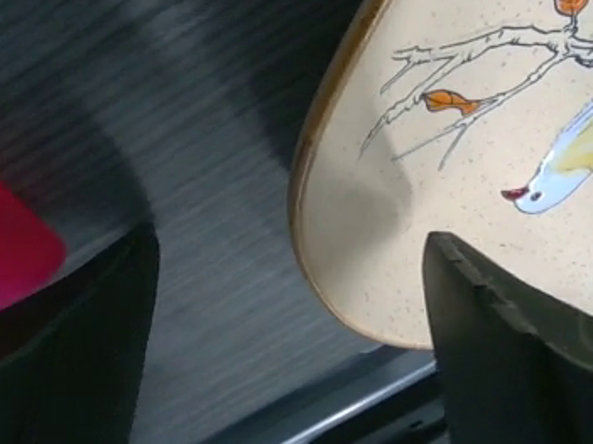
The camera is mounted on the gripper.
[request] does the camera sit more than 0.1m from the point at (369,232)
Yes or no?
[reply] yes
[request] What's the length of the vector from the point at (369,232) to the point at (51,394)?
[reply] around 0.079m
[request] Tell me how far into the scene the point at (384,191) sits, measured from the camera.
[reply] around 0.141m
